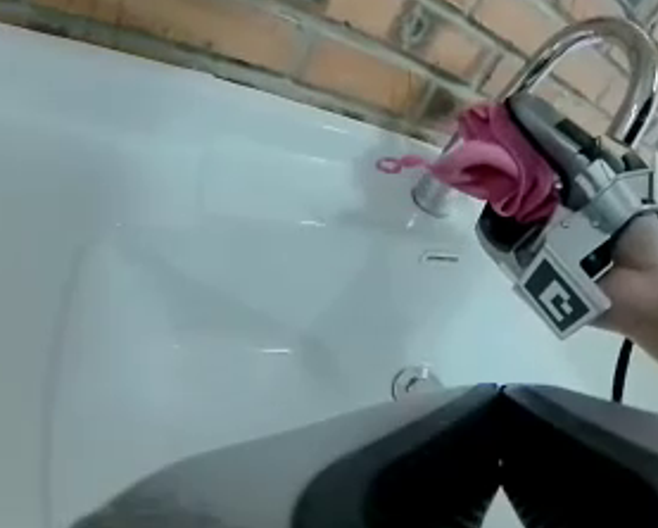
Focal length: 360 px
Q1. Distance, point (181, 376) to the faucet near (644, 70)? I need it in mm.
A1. 411

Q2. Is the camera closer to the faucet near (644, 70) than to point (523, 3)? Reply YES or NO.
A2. YES

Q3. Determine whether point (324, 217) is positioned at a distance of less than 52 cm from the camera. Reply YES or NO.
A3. YES

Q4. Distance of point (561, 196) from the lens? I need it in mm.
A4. 211

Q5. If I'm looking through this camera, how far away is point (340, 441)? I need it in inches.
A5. 3.2

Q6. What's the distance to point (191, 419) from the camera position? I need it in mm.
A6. 301

